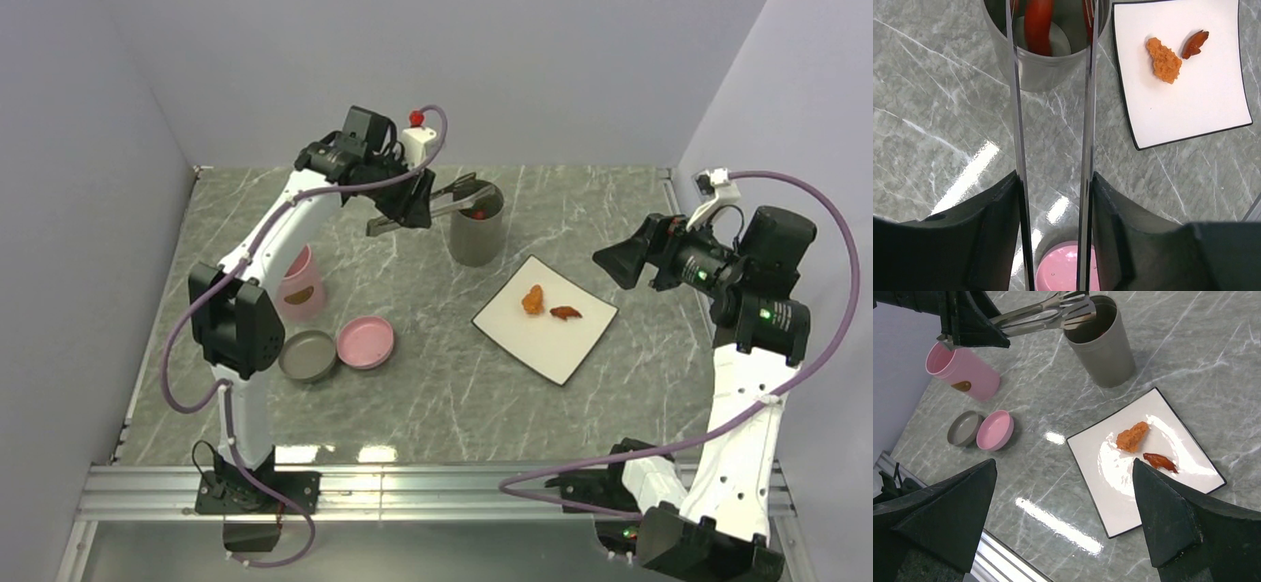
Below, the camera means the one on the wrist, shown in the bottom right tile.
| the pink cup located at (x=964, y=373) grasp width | 10.3 centimeters |
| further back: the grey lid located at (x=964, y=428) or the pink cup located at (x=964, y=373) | the grey lid |
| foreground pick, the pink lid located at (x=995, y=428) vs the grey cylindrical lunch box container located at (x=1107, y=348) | the grey cylindrical lunch box container |
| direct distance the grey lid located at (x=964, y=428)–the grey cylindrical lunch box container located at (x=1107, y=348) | 47.0 centimeters |
